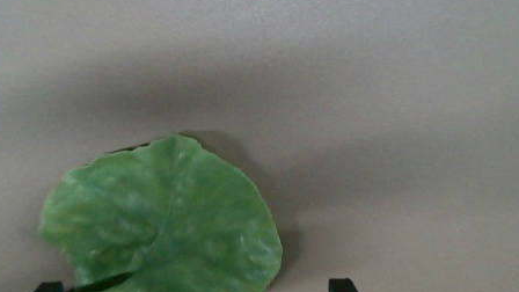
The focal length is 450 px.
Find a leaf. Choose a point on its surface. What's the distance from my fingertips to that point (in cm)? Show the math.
Where the fingertips would meet: pixel (198, 286), depth: about 16.4 cm
Leaf: pixel (163, 217), depth: about 23.1 cm
Ahead = object depth - fingertip depth = 23.1 - 16.4 = 6.7 cm
Right of the fingertips: about -2.2 cm
Down from the fingertips: about -1.1 cm
Straight-line distance = sqrt(ahead^2 + right^2 + down^2) = sqrt(6.7^2 + (-2.2)^2 + (-1.1)^2) = 7.1 cm
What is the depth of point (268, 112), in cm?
21.8
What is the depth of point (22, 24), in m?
0.21
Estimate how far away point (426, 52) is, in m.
0.21
